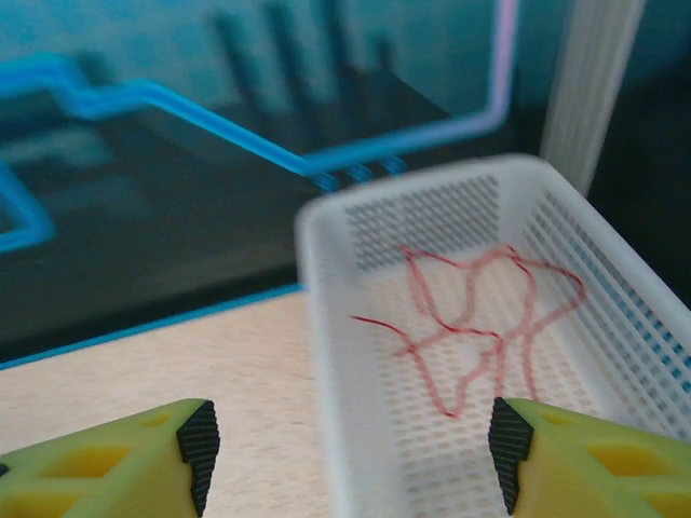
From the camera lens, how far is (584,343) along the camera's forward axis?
381mm

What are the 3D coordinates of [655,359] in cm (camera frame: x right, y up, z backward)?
(22.9, -7.2, -31.0)

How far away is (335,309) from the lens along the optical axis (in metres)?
0.38

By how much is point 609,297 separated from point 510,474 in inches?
12.77

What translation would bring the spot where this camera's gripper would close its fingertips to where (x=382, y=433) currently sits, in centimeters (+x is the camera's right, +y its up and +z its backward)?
(3.0, -11.3, -27.4)

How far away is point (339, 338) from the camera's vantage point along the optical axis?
362mm

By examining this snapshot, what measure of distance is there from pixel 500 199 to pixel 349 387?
27.0 cm

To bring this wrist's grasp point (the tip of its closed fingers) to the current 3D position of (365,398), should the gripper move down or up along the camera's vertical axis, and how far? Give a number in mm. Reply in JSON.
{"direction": "down", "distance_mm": 82}

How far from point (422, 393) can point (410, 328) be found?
7.3 cm

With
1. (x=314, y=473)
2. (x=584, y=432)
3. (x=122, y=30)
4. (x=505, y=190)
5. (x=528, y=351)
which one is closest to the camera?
(x=584, y=432)

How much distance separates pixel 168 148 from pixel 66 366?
0.30m

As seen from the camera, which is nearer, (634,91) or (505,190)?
(634,91)

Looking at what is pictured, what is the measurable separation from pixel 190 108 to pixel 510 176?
32.2cm

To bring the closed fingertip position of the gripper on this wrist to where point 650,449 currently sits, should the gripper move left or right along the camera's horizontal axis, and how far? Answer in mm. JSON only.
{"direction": "right", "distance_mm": 47}

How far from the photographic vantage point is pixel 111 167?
38.8 cm

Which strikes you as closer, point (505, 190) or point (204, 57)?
point (204, 57)

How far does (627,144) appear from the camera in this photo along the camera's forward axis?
38.9 centimetres

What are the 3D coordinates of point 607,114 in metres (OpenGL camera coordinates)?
(0.248, 0.141, -0.398)

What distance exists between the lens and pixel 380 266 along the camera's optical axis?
49.1cm

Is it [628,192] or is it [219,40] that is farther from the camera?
[628,192]

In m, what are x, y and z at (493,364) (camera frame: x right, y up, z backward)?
(0.138, -0.095, -0.397)

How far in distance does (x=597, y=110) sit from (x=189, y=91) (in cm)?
37.6

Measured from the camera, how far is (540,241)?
0.44m

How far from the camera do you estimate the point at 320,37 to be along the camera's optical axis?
349 millimetres

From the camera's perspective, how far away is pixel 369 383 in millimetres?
396

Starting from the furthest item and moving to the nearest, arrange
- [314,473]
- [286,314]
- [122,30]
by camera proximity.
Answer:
[286,314]
[314,473]
[122,30]

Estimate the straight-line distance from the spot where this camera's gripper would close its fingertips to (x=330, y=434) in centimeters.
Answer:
19.7
